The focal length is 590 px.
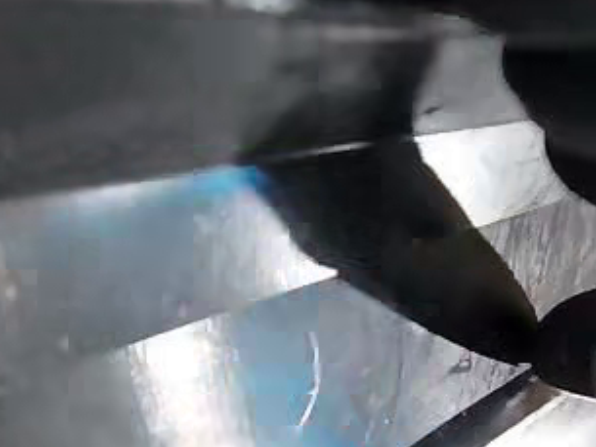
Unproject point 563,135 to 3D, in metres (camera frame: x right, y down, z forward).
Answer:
(0.034, -0.011, 0.077)

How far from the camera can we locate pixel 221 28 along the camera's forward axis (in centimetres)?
7.1

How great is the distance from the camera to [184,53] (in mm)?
73

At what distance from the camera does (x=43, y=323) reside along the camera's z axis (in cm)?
10.3

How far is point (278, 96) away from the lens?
0.091 meters

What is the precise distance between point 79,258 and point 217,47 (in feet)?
0.154

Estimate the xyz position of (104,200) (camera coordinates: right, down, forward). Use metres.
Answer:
(-0.032, -0.003, 0.103)

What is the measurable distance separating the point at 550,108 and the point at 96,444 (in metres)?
0.097

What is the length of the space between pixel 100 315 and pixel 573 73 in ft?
0.274

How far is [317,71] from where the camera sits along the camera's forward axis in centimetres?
9.1

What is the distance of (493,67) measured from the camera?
0.103m

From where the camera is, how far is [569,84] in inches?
3.00

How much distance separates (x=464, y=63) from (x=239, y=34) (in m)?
0.042

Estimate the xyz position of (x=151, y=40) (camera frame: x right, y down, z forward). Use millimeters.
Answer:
(-16, -19, 69)

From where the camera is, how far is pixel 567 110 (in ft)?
0.251

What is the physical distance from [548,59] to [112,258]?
2.91 inches

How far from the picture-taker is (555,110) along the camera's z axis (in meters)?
0.078
